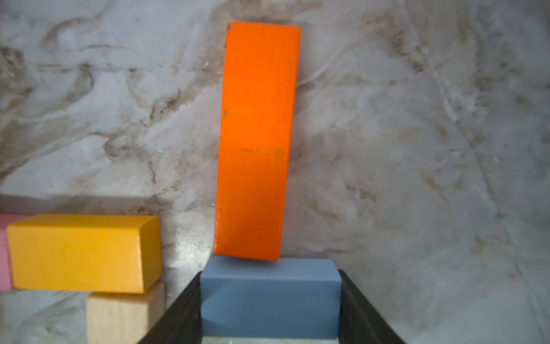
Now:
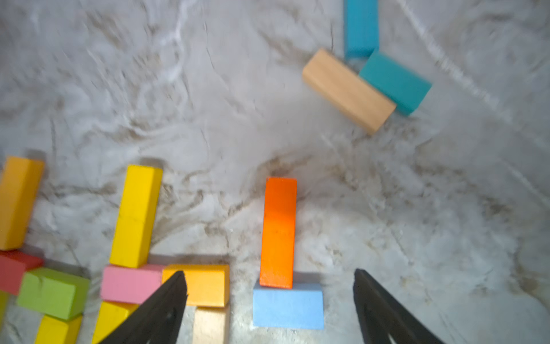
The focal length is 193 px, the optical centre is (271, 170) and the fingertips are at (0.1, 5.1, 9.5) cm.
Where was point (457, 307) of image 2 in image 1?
out of view
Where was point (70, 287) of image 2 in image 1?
out of view
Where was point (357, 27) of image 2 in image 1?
out of view
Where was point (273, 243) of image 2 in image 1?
[242, 173]
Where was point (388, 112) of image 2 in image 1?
out of view
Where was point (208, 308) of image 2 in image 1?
[113, 294]
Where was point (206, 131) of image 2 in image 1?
out of view
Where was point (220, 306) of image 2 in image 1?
[137, 291]
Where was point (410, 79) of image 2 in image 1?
out of view
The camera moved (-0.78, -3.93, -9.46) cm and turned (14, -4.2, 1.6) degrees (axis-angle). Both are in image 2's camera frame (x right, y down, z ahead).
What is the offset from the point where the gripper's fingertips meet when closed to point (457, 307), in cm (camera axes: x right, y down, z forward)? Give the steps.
Match in image 1: out of view, so can't triangulate
Depth ≈ 16.4 cm
Right of the camera ≈ 15.9 cm
Down from the camera ≈ 10.9 cm
Offset = (right, down, depth) − fingertips = (15.9, 10.9, 16.4) − (0.1, 5.1, 9.5) = (15.8, 5.8, 6.9) cm
Between the fingers? no
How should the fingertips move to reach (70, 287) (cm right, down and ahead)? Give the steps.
Match in image 1: out of view, so can't triangulate
Depth ≈ 18.5 cm
Right of the camera ≈ -19.3 cm
Down from the camera ≈ 10.4 cm
Offset = (right, down, depth) − fingertips = (-19.3, 10.4, 18.5) − (0.1, 5.1, 9.5) = (-19.4, 5.3, 9.0) cm
Between the fingers? no
